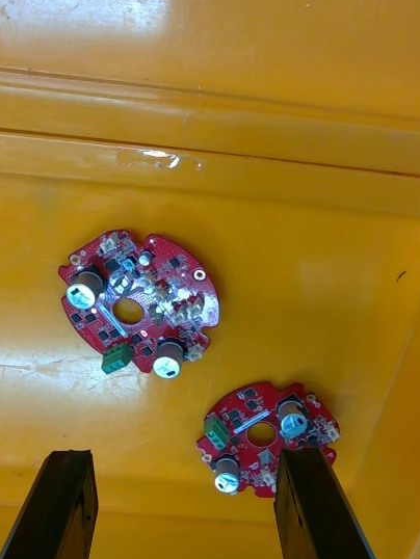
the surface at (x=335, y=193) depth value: 0.156 m
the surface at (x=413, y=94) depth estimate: 0.201 m
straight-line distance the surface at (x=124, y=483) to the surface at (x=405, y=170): 0.280 m
